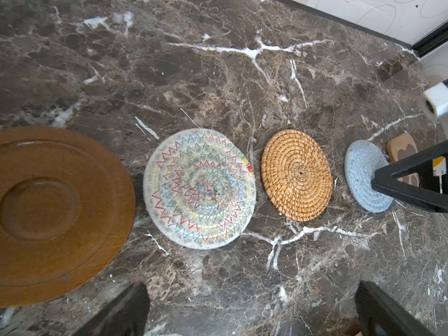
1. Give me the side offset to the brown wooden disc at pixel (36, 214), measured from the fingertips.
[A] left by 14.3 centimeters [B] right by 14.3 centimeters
[A]
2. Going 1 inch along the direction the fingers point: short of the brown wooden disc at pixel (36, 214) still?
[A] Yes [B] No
[A]
